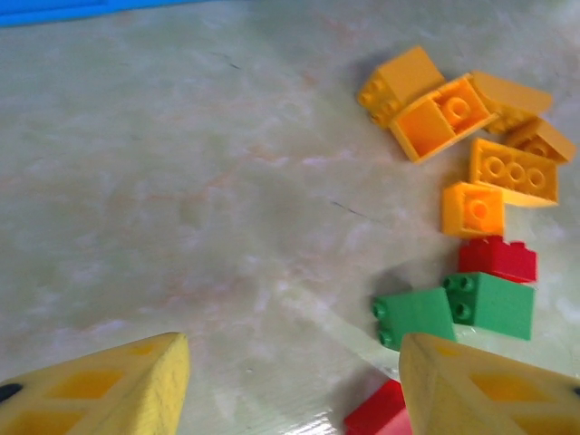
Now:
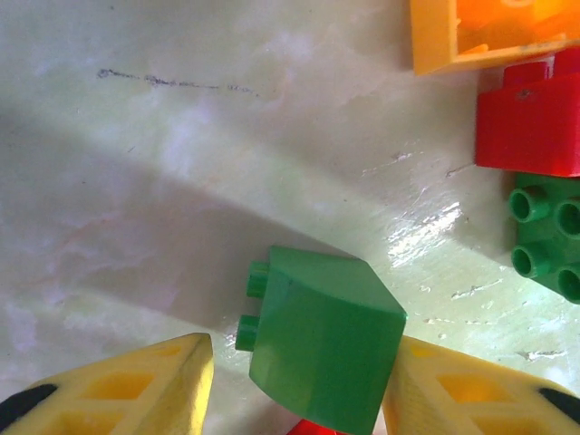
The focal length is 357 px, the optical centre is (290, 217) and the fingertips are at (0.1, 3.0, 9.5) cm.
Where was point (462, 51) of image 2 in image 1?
[464, 227]
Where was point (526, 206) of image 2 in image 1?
[465, 282]
